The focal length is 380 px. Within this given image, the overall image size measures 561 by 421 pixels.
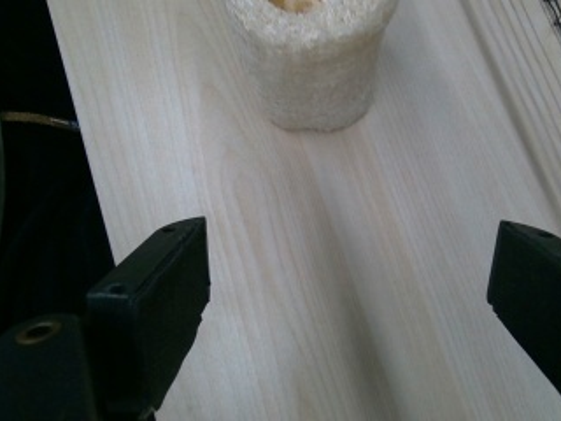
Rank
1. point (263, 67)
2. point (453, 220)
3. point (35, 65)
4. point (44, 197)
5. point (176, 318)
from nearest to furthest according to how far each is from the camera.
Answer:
point (176, 318)
point (263, 67)
point (453, 220)
point (44, 197)
point (35, 65)

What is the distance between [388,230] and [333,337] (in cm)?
5.6

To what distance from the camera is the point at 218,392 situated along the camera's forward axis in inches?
7.00

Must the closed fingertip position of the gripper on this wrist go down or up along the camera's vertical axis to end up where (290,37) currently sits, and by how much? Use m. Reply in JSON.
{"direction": "up", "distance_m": 0.059}

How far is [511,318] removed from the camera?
0.085 metres

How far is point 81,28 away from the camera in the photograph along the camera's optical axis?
0.213 metres

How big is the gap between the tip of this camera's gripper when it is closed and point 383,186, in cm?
7.7

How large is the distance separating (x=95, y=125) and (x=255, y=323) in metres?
0.130

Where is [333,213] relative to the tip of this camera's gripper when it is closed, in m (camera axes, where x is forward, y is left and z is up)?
(0.070, -0.008, 0.005)

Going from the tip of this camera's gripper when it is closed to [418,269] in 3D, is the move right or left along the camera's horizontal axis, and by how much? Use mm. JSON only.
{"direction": "right", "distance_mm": 46}

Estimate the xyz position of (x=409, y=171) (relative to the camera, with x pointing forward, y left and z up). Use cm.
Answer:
(17.9, -6.2, 1.9)

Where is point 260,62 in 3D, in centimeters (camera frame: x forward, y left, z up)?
(13.4, 0.7, 5.2)

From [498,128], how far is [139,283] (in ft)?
0.578

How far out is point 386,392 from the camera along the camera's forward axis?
6.60 inches

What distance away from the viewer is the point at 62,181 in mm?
317

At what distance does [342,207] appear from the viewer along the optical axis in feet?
0.594

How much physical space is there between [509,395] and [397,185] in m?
0.106

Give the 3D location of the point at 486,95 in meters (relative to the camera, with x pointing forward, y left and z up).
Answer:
(0.178, -0.101, 0.056)

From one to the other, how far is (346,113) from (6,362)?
0.491 ft

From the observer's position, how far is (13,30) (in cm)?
33.7

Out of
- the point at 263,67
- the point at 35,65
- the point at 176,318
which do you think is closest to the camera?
the point at 176,318

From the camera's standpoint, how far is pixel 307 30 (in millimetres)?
115

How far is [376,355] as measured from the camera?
6.70 inches

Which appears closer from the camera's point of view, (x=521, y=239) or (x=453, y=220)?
(x=521, y=239)

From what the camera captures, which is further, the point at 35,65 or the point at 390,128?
the point at 35,65

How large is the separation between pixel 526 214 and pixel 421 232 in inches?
1.96

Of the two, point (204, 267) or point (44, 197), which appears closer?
point (204, 267)
